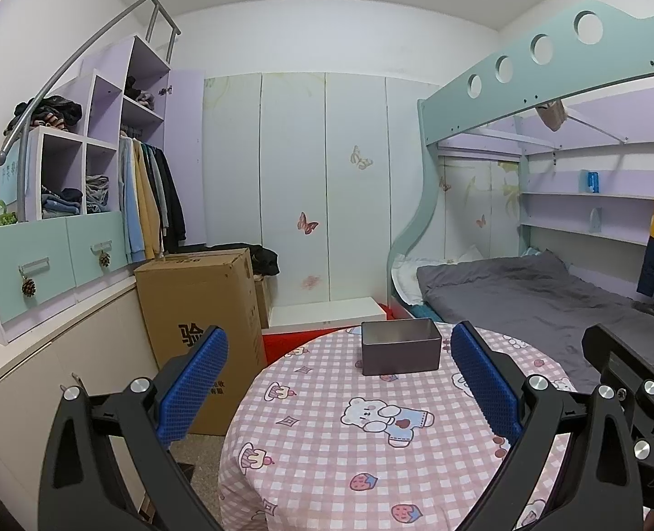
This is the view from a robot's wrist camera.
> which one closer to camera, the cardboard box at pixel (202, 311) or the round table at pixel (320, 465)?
the round table
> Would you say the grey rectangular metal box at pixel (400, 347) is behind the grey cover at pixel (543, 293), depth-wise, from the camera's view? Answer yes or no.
no
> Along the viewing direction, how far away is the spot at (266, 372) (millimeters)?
roughly 496 mm
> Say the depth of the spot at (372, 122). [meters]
roughly 1.555 m
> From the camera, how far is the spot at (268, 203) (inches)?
roughly 62.7 in
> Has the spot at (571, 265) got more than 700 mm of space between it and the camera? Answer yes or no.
yes
